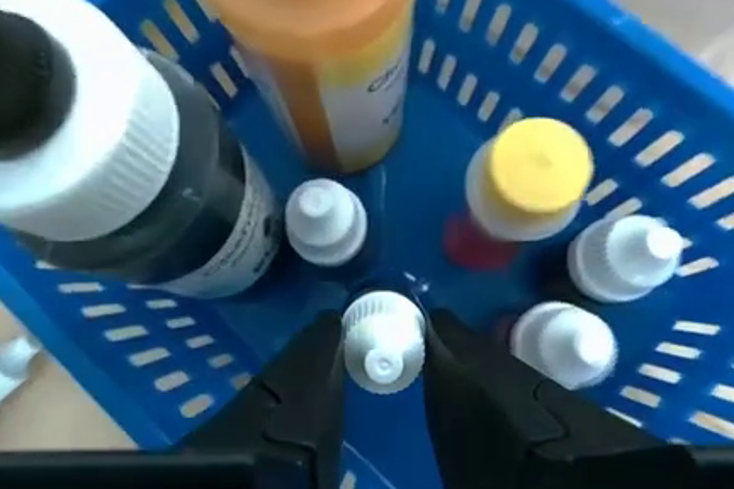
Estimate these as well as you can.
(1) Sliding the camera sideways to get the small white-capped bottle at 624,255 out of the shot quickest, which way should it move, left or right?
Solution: Left.
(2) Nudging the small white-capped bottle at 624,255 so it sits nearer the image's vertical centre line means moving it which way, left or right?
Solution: Left.
